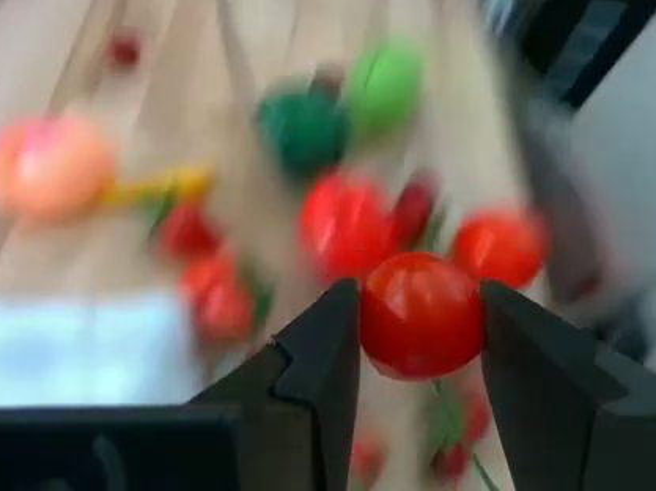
In terms of distance from the viewer, the round red toy fruit at <420, 304> is, compared with the green fruit at <386, 81>, closer.
The way the green fruit at <386, 81> must go, vertically in the frame, to land at the round red toy fruit at <420, 304> is down.
